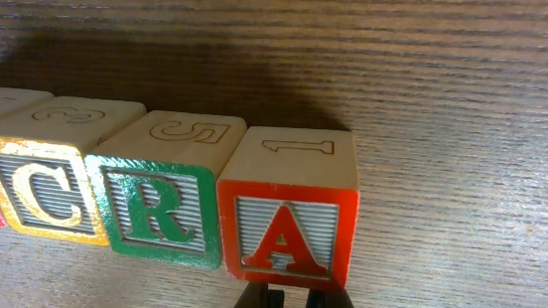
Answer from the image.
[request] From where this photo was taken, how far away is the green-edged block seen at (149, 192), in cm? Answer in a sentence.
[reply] The depth of the green-edged block seen at (149, 192) is 7.3 centimeters.
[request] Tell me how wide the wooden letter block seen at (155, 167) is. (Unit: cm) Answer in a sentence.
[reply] The breadth of the wooden letter block seen at (155, 167) is about 3.0 centimeters.
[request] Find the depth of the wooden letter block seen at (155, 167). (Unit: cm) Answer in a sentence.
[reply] From where the picture was taken, the wooden letter block seen at (155, 167) is about 6.9 centimeters away.
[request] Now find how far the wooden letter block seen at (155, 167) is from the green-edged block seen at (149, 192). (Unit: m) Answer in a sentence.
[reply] Taking depth into account, the green-edged block seen at (149, 192) and the wooden letter block seen at (155, 167) are 0.007 meters apart.
